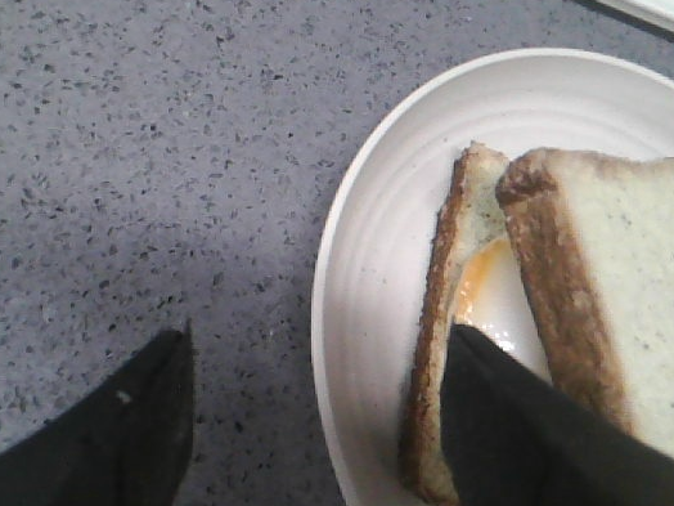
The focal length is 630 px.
Input: Would you say the spot at <9, 62> or the spot at <337, 18> is farther from the camera? Use a full sentence.
Output: Given the spot at <9, 62> and the spot at <337, 18>, the farther one from the lens is the spot at <337, 18>.
Input: Is the camera more than 10 in away from the spot at <130, 117>? Write 1 for yes and 0 for no.
Output: 0
Input: camera to the spot at <629, 236> longer than camera to the spot at <652, 54>? Write 1 for yes and 0 for no.
Output: 0
